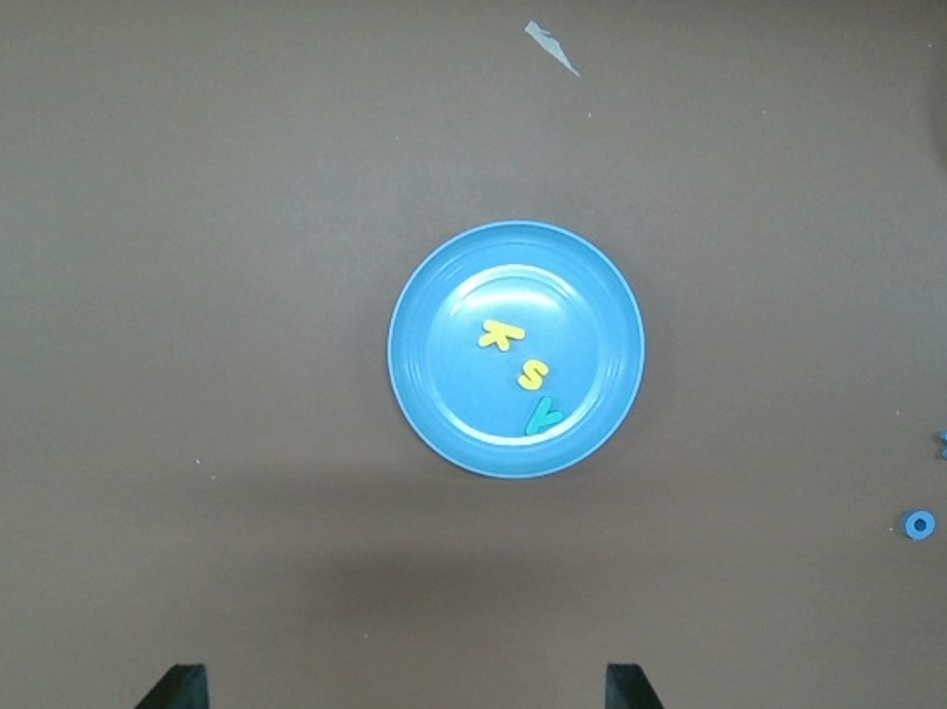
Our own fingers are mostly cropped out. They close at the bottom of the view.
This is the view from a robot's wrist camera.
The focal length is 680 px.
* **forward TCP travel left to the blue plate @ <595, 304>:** 37.9 centimeters
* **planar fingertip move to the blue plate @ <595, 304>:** right: 12.2 centimeters / up: 12.4 centimeters
